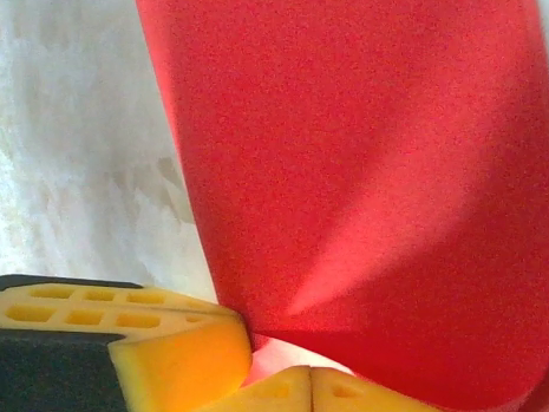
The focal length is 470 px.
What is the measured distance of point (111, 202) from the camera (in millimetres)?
184

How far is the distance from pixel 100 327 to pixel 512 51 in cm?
9.7

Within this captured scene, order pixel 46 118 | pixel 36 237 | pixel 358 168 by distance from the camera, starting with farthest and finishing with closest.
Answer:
pixel 36 237
pixel 46 118
pixel 358 168

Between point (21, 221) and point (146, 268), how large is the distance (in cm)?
16.5

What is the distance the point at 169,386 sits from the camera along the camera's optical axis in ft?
0.338

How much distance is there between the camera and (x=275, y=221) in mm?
112

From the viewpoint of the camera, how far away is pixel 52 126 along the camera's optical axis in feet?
0.717

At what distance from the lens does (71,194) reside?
0.217m

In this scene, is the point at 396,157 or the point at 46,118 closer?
the point at 396,157

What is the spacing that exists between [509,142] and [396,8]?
0.030 m

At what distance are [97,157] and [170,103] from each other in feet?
0.208

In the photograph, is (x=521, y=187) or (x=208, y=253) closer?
(x=521, y=187)

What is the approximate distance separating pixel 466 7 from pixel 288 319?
0.079 meters

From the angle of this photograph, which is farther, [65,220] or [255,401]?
[65,220]

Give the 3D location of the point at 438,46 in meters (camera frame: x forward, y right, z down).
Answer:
(0.073, 0.026, -0.026)

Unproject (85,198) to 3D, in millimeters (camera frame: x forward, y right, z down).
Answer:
(205, -81, -3)

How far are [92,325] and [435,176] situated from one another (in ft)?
0.265

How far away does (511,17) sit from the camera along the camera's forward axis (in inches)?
2.52

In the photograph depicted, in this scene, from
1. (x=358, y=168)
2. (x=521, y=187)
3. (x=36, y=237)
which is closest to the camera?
(x=521, y=187)

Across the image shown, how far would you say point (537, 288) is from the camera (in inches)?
2.68

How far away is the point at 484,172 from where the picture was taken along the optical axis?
0.233 feet

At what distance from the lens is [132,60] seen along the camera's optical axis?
150mm

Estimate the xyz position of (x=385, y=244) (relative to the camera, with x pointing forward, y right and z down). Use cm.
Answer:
(8.9, 2.2, 0.8)
